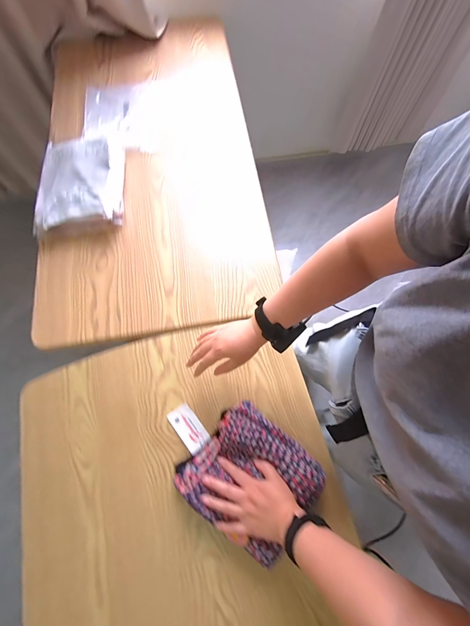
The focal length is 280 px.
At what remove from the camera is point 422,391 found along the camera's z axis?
0.22 metres

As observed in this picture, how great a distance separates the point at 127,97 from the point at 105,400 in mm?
895

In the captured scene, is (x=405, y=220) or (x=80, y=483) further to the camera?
(x=80, y=483)

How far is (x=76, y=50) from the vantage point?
3.233 feet

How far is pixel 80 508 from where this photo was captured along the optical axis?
1.721 ft

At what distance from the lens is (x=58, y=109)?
3.290 ft

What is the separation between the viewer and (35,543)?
1.686 feet

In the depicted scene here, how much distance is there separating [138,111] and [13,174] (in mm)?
886

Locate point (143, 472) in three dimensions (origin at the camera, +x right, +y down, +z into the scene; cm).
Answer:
(-17.7, 31.2, 54.1)

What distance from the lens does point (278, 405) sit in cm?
58.3

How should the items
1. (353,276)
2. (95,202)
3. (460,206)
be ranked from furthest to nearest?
1. (95,202)
2. (353,276)
3. (460,206)

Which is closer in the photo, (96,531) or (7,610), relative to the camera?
(96,531)

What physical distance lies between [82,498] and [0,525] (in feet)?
3.97

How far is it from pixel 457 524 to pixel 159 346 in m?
0.54

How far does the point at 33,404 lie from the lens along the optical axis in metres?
0.59

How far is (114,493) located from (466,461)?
22.32 inches

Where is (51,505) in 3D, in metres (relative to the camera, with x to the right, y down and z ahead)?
(-0.351, 0.368, 0.531)

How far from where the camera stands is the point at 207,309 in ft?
2.09

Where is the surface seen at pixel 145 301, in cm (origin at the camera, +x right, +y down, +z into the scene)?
(-21.0, -2.7, 65.7)

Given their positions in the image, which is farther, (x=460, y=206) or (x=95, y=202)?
(x=95, y=202)

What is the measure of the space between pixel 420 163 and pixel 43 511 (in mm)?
783

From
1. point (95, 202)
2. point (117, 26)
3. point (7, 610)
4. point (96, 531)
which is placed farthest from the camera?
point (7, 610)

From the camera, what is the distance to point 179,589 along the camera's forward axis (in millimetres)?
472
